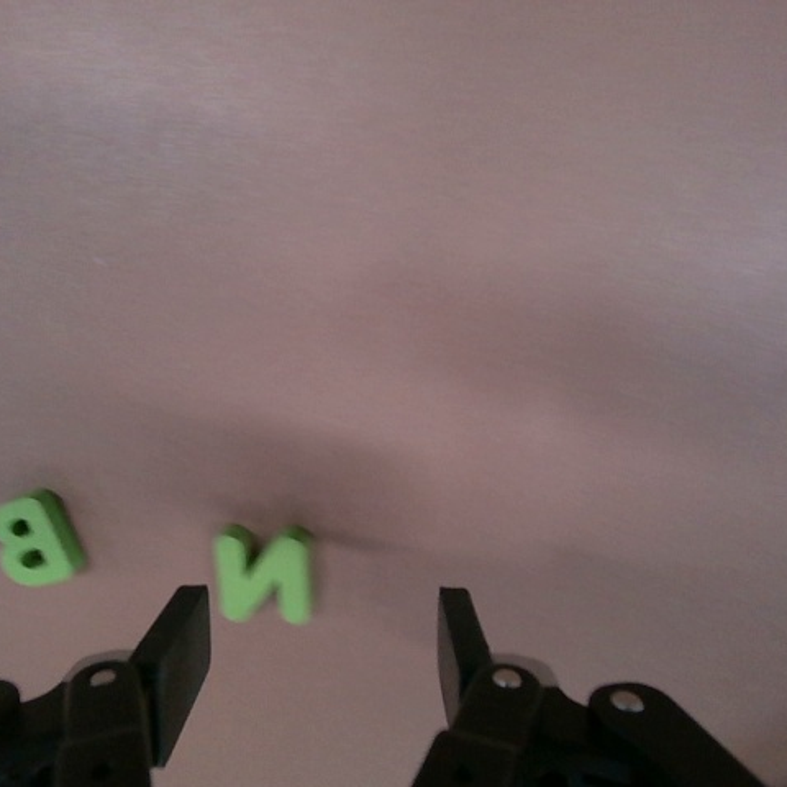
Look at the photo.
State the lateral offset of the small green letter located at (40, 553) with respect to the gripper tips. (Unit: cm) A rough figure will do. It comes to 10 centimetres left.
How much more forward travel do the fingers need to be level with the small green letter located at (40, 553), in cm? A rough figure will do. Around 6 centimetres to go.
